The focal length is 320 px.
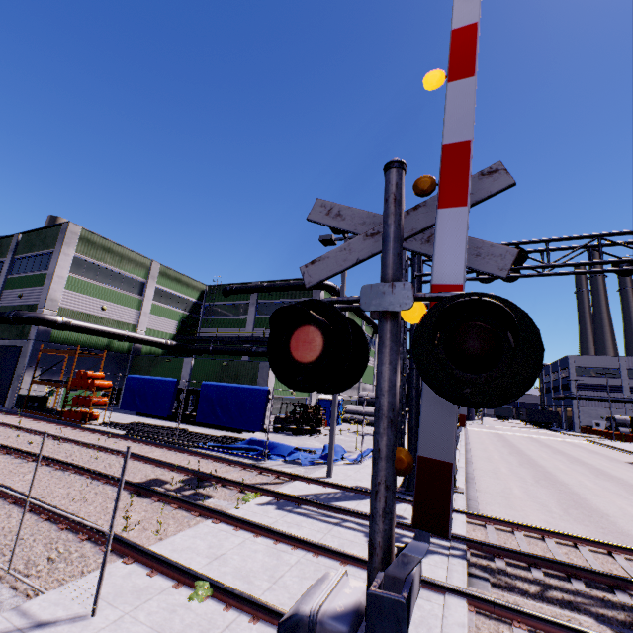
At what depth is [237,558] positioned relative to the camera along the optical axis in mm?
5750

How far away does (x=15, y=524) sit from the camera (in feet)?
20.4

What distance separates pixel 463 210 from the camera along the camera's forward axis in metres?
2.53

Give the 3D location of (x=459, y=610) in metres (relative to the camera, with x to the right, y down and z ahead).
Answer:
(2.17, 4.47, 4.81)

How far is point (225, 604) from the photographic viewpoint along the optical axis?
4512 millimetres

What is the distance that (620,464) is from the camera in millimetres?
24156

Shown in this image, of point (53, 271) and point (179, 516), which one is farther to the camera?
point (53, 271)

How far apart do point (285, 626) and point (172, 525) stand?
20.1ft

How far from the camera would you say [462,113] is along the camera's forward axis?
9.00 feet

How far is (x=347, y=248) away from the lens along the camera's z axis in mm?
3025

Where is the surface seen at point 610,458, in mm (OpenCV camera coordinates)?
(25290, 12199, 27203)

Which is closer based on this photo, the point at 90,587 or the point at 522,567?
the point at 90,587

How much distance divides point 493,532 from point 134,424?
20609 millimetres

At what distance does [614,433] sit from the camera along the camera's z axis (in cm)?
4747

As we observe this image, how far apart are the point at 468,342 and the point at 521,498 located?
14.2 metres

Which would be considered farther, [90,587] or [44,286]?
[44,286]

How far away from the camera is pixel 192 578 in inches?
194

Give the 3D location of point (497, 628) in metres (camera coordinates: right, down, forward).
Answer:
(2.68, 4.61, 4.68)

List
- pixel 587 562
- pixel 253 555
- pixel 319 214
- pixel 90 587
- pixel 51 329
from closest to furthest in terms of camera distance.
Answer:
pixel 319 214
pixel 90 587
pixel 253 555
pixel 587 562
pixel 51 329

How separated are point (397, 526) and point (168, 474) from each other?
24.1ft

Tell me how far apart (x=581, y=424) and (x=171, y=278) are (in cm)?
7720

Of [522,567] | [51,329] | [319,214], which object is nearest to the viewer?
[319,214]

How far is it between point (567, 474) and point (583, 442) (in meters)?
30.9
